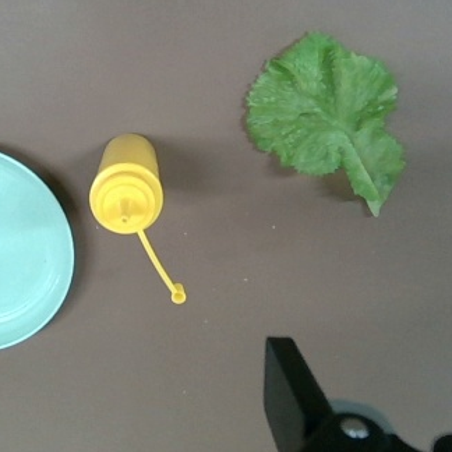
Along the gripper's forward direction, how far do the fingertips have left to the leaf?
It's 30.6 cm.
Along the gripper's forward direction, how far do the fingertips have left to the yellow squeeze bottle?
It's 17.5 cm.
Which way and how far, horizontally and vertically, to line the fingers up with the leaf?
The move is 16.3 cm to the right and 6.9 cm up.
